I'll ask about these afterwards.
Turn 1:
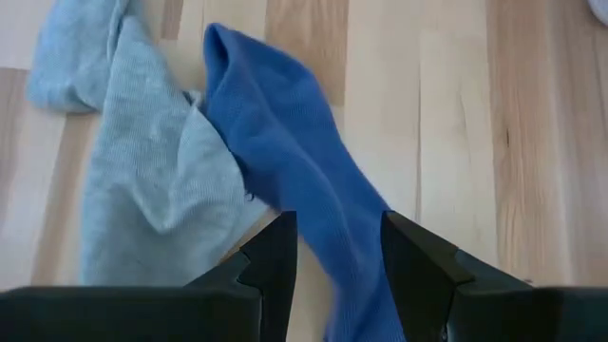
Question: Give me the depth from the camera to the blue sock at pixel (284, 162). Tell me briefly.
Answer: About 131 mm.

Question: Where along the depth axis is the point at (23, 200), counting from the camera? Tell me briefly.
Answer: Somewhere near 137 mm.

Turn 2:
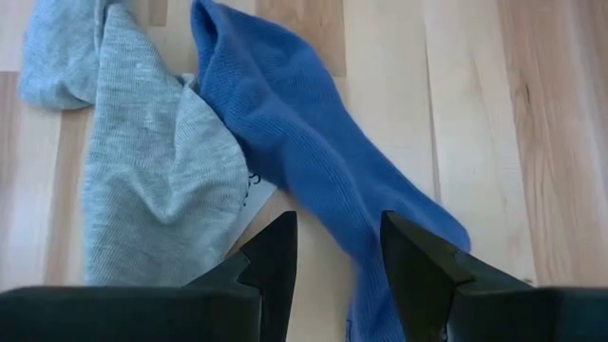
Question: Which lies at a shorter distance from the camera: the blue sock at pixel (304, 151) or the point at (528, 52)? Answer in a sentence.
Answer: Pretty sure it's the blue sock at pixel (304, 151).

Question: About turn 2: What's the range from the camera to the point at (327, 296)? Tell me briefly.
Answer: Maybe 137 mm.

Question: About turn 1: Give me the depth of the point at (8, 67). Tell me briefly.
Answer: Maybe 146 mm.

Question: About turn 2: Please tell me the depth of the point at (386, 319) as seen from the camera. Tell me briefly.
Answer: Roughly 119 mm from the viewpoint.

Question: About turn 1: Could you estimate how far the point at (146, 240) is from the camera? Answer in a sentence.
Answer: I'd say 124 mm.

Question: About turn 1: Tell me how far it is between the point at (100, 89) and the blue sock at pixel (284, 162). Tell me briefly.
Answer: Estimated: 90 mm.

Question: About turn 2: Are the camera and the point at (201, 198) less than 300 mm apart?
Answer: yes

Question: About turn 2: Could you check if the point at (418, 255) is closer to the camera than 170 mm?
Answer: yes

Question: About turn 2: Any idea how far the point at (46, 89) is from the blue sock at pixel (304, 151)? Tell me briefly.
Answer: Just about 116 mm.

